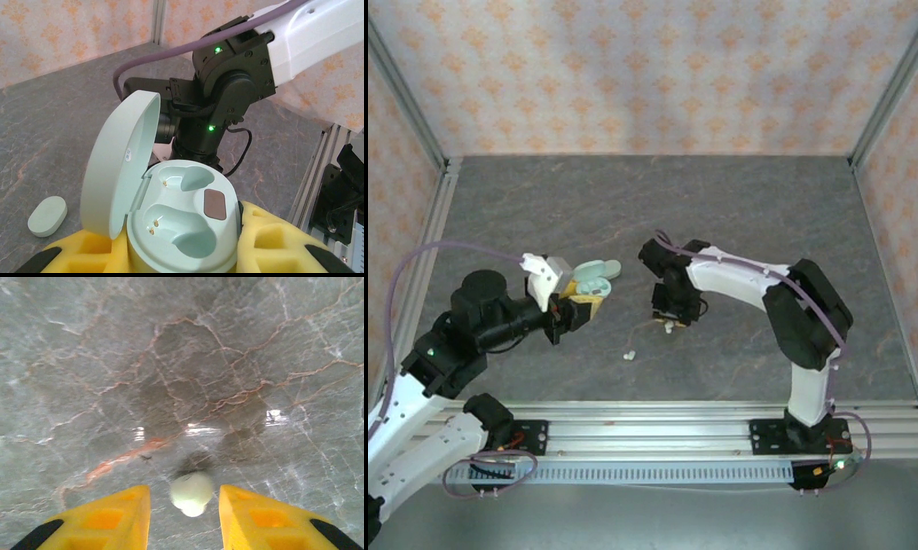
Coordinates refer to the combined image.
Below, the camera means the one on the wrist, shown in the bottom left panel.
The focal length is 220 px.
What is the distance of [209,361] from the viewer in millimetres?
83

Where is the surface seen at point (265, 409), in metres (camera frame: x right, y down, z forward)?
(0.033, -0.001, 0.089)

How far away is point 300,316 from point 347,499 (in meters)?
0.09

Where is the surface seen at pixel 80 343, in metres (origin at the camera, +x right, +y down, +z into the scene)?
(-0.040, -0.027, 0.086)

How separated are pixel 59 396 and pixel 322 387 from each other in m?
0.11

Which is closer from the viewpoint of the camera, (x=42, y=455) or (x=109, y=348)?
(x=109, y=348)

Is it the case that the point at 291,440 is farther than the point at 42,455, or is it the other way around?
the point at 42,455

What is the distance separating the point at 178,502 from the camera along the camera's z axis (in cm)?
10.1

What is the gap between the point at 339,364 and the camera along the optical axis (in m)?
0.08

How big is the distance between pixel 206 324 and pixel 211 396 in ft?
0.09

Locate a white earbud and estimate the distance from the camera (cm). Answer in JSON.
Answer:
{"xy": [191, 493], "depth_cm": 10.0}

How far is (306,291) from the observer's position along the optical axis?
0.228 feet

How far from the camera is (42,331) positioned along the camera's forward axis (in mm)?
85

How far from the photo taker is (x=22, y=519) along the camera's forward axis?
0.478 ft

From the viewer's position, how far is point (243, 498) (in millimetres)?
78

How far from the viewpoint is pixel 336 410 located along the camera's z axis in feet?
0.28

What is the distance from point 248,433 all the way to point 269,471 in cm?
2.4

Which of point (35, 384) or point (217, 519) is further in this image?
point (217, 519)
